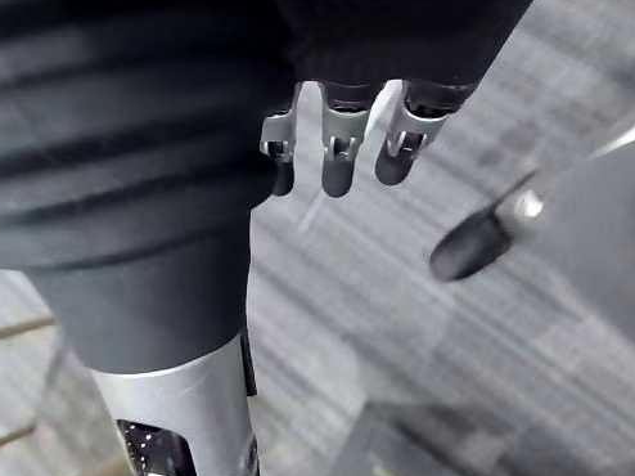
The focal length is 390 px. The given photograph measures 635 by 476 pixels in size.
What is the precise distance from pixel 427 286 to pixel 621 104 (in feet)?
1.022

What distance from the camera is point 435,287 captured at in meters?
0.588

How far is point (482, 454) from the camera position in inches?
22.46

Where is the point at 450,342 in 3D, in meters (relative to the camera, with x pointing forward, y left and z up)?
(0.583, -0.193, -0.154)

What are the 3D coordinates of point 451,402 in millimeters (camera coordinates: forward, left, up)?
(582, -198, -244)

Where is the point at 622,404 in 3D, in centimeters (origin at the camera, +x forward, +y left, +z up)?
(53.0, -39.6, -21.8)

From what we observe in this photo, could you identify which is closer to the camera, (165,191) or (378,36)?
(165,191)

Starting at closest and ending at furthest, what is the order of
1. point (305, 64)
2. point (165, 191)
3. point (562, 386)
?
point (165, 191)
point (305, 64)
point (562, 386)

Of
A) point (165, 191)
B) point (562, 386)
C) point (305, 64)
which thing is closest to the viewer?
point (165, 191)

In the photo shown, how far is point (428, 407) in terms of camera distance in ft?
1.937

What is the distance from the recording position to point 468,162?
22.47 inches

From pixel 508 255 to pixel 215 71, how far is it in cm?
57.9

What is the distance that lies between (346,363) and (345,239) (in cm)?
19.9

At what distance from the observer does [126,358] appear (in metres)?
0.057

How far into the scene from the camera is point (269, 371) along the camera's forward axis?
66.2cm

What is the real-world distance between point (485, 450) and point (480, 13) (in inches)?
25.21

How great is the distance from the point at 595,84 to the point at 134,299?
2.064 feet

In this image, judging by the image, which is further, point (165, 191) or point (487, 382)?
point (487, 382)

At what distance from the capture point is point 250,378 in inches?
3.20

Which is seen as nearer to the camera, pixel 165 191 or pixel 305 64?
pixel 165 191

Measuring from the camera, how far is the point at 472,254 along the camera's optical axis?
54.9 cm

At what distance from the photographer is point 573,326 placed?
543 mm

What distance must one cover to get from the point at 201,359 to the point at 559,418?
2.103 ft
